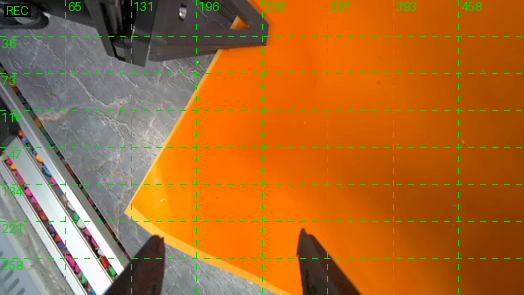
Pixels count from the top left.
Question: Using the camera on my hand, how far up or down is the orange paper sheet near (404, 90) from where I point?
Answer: Up: 1.5 centimetres.

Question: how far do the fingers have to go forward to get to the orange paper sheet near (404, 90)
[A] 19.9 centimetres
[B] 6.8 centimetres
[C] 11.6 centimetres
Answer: [C] 11.6 centimetres

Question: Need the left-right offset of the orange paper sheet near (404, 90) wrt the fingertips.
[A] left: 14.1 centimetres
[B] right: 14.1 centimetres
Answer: [B] right: 14.1 centimetres

